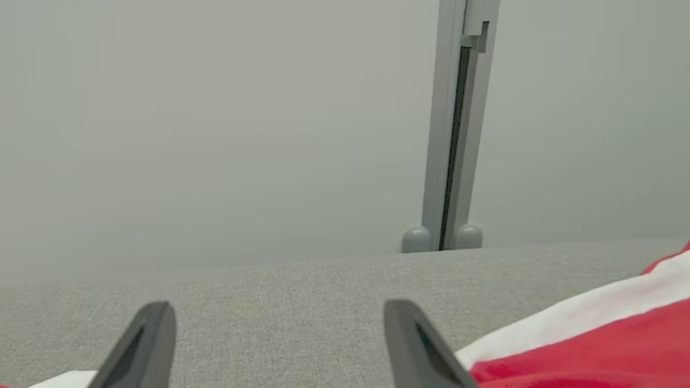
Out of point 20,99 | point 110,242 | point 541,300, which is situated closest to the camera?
point 541,300

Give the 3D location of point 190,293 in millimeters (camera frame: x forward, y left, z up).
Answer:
(362, 110, -70)

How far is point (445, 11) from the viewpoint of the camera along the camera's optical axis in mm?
654

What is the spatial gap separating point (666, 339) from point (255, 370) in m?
0.207

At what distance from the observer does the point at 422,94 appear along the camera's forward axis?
0.684 meters

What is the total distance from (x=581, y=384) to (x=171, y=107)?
0.560 m

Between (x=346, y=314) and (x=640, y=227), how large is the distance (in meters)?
0.629

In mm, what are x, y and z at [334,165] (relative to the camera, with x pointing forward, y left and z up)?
(697, 14, 35)

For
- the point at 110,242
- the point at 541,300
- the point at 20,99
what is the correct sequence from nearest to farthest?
the point at 541,300, the point at 20,99, the point at 110,242

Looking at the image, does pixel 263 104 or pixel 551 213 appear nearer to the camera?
pixel 263 104

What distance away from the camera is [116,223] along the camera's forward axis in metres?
0.680

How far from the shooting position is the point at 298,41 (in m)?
0.638

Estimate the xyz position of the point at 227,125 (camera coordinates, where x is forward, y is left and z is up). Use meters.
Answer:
(0.659, 0.144, 0.083)

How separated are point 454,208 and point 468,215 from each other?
0.071 feet

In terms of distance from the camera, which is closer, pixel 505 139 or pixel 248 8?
pixel 248 8

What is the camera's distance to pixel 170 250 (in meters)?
0.705

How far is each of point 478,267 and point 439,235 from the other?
1.229ft

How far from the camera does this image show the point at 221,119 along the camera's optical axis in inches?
25.79

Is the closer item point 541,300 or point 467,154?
point 541,300

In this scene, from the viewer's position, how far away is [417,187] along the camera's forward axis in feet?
2.386

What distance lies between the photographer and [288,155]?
683 mm

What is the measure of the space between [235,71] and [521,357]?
1.667 feet

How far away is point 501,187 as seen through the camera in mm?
743
